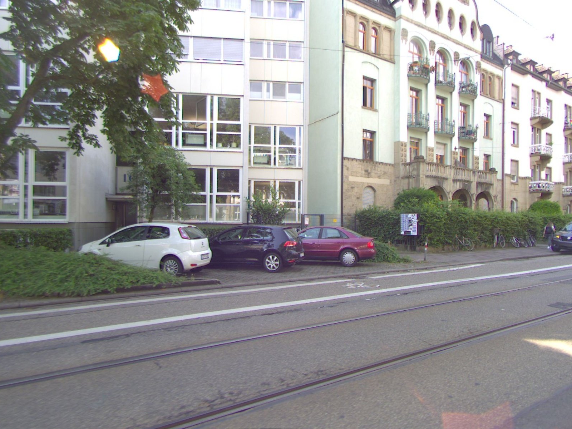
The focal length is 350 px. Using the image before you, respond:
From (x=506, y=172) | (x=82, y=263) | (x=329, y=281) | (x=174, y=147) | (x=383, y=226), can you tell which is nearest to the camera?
(x=82, y=263)

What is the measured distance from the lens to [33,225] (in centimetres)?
1371

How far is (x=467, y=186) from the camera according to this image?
88.6ft

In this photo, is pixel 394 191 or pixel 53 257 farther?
pixel 394 191

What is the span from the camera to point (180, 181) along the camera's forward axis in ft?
50.6

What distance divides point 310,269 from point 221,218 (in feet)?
29.6

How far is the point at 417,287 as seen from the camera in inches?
323

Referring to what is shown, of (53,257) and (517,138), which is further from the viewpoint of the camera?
(517,138)

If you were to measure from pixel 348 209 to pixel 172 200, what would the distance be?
37.7 feet

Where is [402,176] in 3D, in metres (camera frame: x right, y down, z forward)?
(8.01, -2.50, 24.68)

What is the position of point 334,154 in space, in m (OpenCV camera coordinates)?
(3.05, -3.65, 22.33)

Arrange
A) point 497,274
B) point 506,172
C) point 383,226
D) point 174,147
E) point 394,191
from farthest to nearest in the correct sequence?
point 506,172 → point 394,191 → point 383,226 → point 174,147 → point 497,274

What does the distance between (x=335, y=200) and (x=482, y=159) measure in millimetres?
18817

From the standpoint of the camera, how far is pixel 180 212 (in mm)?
16061

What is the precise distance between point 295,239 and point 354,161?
13.3 meters

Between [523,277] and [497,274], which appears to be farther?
[497,274]

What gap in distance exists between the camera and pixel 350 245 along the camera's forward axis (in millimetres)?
12527

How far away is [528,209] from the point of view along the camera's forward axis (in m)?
23.8

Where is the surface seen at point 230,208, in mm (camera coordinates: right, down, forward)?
(-3000, -315, 18916)

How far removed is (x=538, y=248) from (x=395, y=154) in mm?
9901

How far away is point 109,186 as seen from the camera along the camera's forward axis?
711 inches

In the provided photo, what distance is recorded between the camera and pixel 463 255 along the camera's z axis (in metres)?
16.0

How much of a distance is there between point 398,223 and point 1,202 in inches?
711
